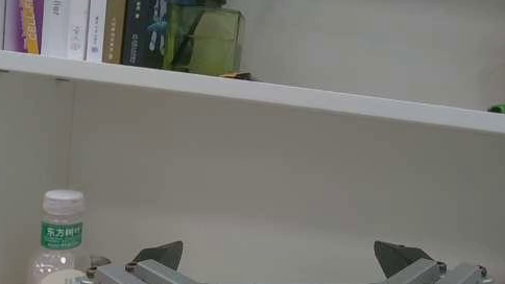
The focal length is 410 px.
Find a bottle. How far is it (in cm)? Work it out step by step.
Location: (205, 33)
Edges: (167, 24), (242, 33)
Size in pixels = sqrt((242 - 167)^2 + (33 - 24)^2) = 76 px
Physical size: about 9.4 cm
Distance = focal length * physical size / size in pixels = 410 * 9.4 / 76 = 50.7 cm
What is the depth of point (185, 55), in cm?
51.1
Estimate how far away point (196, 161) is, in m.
0.649
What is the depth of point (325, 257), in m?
0.661
